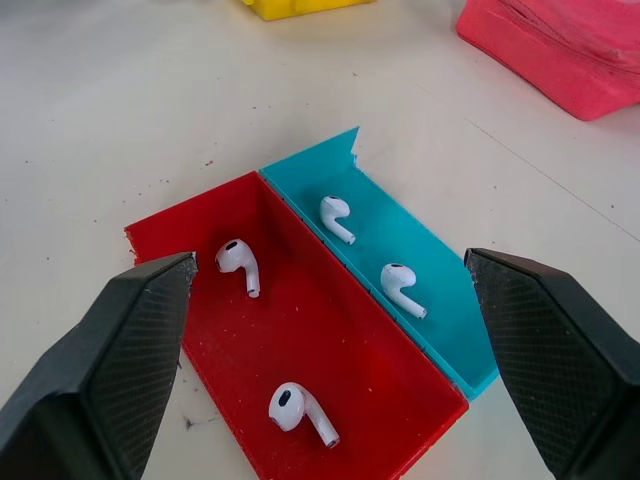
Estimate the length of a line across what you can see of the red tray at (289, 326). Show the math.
Real span ≈ 8.4 cm
Edges: (212, 398), (349, 273)
Apparent span = sqrt((349 - 212)^2 + (398 - 273)^2) = 185 px
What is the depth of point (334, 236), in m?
0.240
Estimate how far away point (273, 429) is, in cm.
17.1
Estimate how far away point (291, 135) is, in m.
0.291
